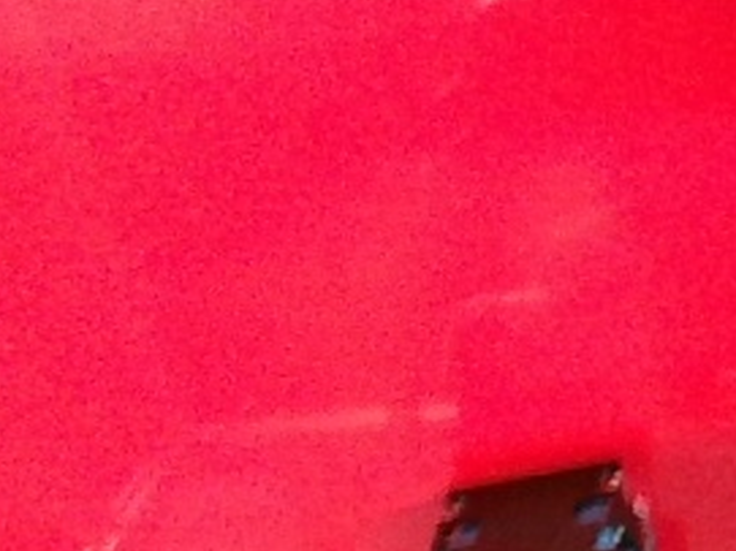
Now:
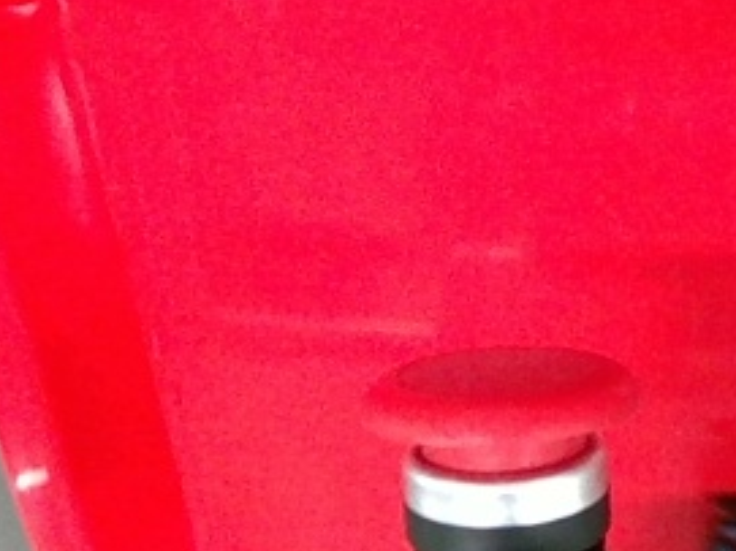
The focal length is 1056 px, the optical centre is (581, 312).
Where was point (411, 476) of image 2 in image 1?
moved
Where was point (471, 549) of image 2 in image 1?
moved
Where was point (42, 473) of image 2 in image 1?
out of view
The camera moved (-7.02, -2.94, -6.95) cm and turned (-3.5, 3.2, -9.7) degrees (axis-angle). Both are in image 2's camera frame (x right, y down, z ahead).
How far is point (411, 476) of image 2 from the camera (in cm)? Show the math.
In image 1: it moved, so can't triangulate
Depth by eye ≈ 14.4 cm
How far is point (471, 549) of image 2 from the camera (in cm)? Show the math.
In image 1: it moved, so can't triangulate
Depth by eye ≈ 14.0 cm
